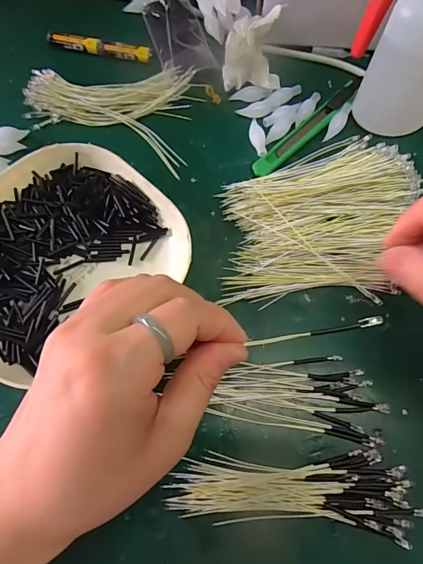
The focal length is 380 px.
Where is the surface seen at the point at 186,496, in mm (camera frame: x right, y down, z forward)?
(-13, 110, 194)

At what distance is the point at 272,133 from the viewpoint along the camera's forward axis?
0.898ft

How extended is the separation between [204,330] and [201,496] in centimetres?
10.3

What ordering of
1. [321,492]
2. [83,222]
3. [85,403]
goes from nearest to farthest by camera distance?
1. [85,403]
2. [321,492]
3. [83,222]

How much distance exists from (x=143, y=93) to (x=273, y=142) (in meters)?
0.105

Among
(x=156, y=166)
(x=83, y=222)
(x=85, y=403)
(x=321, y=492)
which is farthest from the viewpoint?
(x=156, y=166)

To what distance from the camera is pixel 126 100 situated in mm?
283

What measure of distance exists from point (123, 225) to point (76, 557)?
183mm

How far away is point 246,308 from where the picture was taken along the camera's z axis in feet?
0.768

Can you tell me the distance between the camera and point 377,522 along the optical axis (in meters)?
0.187

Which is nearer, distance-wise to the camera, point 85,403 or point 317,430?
point 85,403

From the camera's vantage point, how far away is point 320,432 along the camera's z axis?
0.684ft

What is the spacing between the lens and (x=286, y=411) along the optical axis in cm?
21.3

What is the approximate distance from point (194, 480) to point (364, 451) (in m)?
0.092

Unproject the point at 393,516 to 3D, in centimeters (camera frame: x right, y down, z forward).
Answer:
(9.1, 11.7, 18.8)

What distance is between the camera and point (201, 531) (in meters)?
0.193

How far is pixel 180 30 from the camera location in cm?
30.2

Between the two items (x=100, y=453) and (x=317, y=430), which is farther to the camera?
(x=317, y=430)

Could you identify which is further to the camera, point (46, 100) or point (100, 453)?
point (46, 100)

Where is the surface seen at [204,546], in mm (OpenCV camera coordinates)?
(-4, 134, 190)

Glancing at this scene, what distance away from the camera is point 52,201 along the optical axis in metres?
0.249

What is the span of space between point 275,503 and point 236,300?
11.1 centimetres

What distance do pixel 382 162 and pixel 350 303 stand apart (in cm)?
9.7
